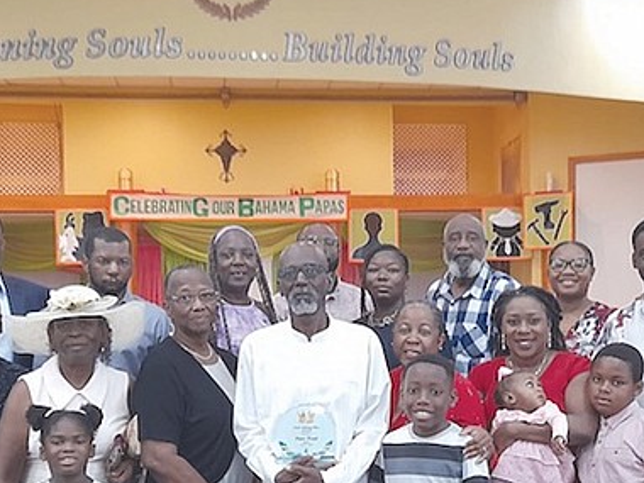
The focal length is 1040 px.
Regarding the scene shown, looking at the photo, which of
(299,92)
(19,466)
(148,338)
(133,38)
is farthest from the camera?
(299,92)

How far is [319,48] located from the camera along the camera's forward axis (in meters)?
5.92

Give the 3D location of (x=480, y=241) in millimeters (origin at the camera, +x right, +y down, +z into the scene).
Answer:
(551, 0, 3619)

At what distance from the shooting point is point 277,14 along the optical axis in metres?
5.89

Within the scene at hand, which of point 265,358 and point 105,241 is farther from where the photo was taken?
point 105,241

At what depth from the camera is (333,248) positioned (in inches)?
155

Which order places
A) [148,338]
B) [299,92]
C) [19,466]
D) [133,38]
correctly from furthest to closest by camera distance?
[299,92] > [133,38] > [148,338] > [19,466]

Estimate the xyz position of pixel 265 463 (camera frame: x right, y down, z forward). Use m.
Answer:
(-0.14, 0.55, 2.61)

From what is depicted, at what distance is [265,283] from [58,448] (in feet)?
3.72

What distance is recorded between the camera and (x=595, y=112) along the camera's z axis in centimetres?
833

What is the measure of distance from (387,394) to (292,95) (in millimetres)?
6500

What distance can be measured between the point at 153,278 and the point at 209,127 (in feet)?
4.75

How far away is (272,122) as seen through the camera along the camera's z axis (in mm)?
9160

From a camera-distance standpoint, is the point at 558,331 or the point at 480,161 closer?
the point at 558,331

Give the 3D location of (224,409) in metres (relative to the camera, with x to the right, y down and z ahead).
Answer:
(-0.26, 0.45, 2.80)

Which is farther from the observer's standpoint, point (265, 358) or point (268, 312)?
point (268, 312)

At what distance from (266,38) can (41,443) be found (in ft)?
12.0

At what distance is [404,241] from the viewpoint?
863 centimetres

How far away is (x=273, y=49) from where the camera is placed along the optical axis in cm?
589

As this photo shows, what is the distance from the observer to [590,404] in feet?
9.37

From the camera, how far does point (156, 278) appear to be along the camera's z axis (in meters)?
8.58

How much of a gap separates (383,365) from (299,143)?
6.57 metres

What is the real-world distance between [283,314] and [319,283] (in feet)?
2.82
